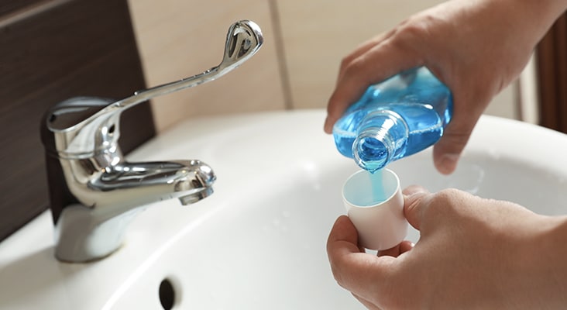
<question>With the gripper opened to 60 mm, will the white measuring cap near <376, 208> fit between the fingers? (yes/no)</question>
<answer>Yes.</answer>
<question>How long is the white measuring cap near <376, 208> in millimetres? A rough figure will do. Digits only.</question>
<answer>48</answer>
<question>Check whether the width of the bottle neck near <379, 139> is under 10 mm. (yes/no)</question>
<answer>No.</answer>
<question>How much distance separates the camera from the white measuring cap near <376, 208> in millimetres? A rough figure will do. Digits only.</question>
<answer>650</answer>
